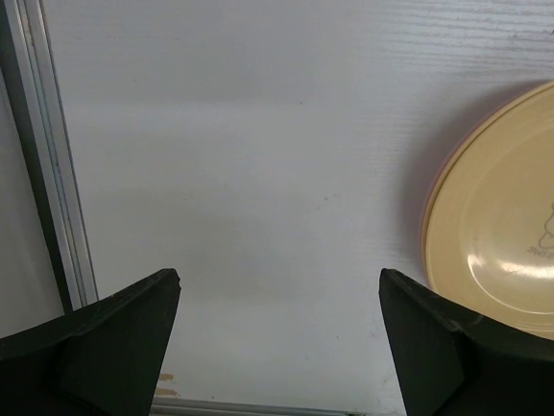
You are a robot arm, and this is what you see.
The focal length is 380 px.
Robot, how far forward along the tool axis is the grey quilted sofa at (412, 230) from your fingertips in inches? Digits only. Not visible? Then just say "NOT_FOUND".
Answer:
NOT_FOUND
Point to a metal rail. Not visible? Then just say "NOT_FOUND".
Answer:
(48, 172)
